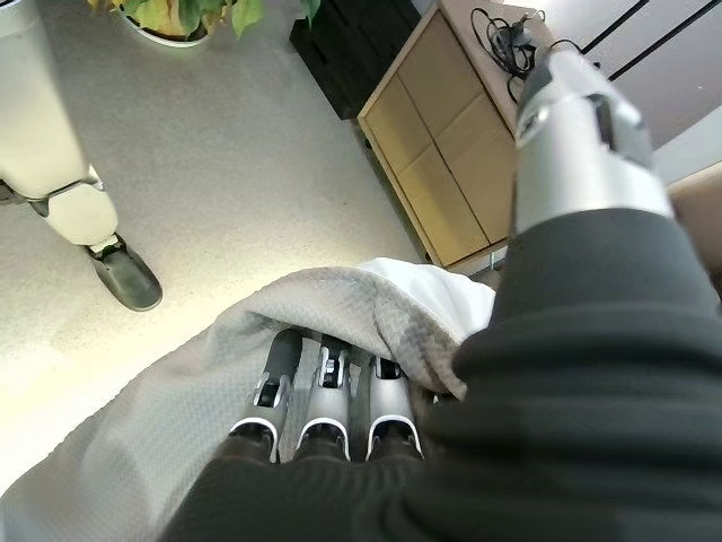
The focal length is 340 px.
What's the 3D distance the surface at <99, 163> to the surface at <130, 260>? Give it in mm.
224 mm
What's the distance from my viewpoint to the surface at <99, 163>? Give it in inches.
25.3 in
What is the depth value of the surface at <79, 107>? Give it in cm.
66.2 cm
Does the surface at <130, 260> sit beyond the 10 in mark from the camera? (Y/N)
Y
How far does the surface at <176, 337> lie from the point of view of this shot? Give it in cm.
58.6 cm
